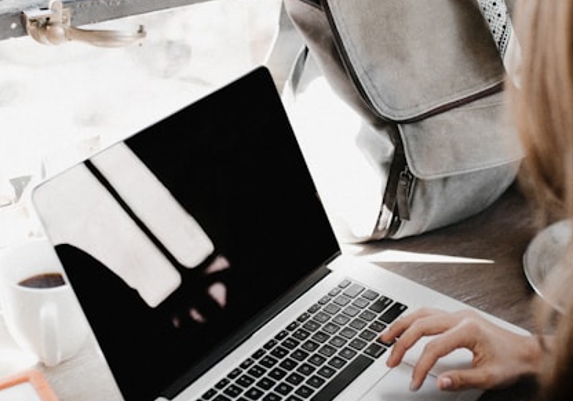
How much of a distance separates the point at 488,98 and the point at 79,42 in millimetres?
521

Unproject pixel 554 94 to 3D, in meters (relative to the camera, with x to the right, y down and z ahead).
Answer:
(0.20, -0.08, 0.68)

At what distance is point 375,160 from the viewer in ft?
3.69

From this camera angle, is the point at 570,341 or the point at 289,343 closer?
the point at 570,341

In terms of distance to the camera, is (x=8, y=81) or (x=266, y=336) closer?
(x=266, y=336)

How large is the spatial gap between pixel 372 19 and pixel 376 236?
0.26 metres

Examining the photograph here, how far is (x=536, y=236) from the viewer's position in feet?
3.81

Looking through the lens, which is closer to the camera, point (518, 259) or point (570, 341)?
point (570, 341)

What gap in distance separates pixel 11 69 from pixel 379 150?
496 millimetres

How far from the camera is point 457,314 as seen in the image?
3.18ft

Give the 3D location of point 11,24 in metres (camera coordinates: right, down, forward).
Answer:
(-0.33, -0.21, 1.16)

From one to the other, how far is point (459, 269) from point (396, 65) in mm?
257

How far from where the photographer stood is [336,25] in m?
1.05

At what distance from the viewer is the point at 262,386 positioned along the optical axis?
912mm

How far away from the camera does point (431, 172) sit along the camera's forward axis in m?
1.09

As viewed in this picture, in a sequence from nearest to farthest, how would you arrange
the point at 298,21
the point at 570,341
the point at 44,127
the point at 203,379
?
the point at 570,341 → the point at 203,379 → the point at 298,21 → the point at 44,127

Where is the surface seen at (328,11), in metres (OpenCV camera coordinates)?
(0.05, -0.21, 1.06)

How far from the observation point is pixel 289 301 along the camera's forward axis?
1.03 meters

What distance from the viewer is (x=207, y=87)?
1.43 m

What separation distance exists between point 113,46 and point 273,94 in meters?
0.22

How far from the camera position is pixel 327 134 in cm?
118

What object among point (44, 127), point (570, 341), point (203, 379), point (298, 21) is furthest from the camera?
point (44, 127)
